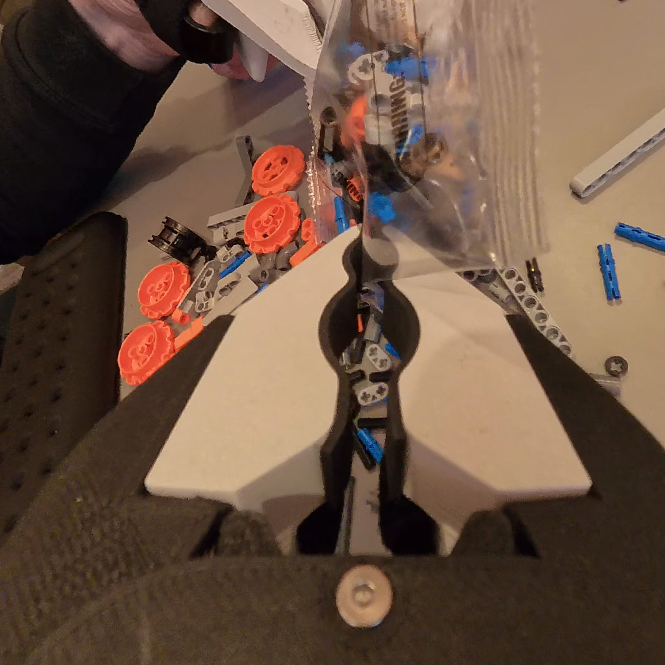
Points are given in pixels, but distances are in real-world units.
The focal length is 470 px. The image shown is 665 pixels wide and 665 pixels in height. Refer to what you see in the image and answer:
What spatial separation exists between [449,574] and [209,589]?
0.026m

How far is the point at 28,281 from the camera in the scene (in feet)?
1.257

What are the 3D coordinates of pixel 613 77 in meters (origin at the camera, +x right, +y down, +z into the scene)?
(0.142, -0.129, 0.209)

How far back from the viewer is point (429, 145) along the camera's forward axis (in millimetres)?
80

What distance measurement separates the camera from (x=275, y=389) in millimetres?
81

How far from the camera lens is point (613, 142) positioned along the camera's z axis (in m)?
0.199

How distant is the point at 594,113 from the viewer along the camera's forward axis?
0.683 ft

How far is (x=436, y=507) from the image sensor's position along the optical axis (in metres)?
0.077

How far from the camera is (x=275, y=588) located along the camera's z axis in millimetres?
55

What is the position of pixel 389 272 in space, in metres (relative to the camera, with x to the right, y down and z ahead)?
(0.013, -0.014, 0.102)

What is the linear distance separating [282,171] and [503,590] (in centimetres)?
27.6

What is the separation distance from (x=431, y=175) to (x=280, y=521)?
0.062m

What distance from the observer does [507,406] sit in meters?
0.076

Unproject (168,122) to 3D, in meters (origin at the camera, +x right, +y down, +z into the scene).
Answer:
(-0.144, -0.193, 0.414)

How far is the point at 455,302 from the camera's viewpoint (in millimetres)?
97
